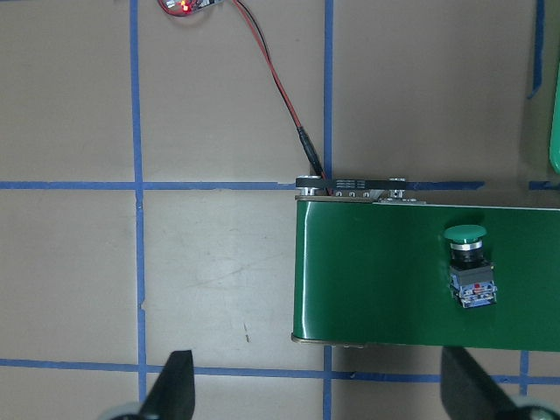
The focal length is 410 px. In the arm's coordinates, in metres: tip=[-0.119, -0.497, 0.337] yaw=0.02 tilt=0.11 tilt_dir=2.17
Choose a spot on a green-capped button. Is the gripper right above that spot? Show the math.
Green-capped button: pixel (464, 234)
Where the gripper would land: (312, 259)
Error right in the image ≈ 0.155 m
Error up in the image ≈ 0.025 m
Image right, in the arm's axes = (cos(yaw), sin(yaw)) = (cos(0.02), sin(0.02)) = (1.000, 0.020)
Image up, in the arm's axes = (-sin(yaw), cos(yaw)) = (-0.020, 1.000)
Move = error right × image right + error up × image up = 0.155 × (1.000, 0.020) + 0.025 × (-0.020, 1.000) = (0.154, 0.028) m
New position = tip + move = (-0.119, -0.497) + (0.154, 0.028) = (0.035, -0.469) m
Length of the move = √(0.154² + 0.028²) = 0.157 m
Lined up (within 0.02 m)? 0.157 ≥ 0.02, so no
